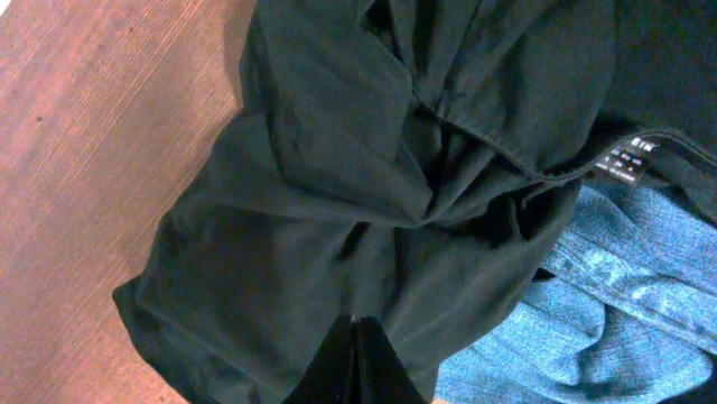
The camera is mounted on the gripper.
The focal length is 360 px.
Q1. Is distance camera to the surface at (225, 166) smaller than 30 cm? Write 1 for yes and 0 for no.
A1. 1

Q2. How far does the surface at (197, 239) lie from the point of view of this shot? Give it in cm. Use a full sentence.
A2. The surface at (197, 239) sits 21.9 cm from the camera.

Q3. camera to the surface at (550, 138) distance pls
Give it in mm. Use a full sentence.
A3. In camera coordinates, the surface at (550, 138) has a depth of 157 mm.

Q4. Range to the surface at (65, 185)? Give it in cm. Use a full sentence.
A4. The surface at (65, 185) has a depth from the camera of 28.8 cm.

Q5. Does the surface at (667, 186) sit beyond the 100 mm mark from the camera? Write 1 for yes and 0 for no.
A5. 1

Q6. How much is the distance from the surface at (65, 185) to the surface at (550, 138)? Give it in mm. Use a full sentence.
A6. distance from the surface at (65, 185) to the surface at (550, 138) is roughly 343 mm

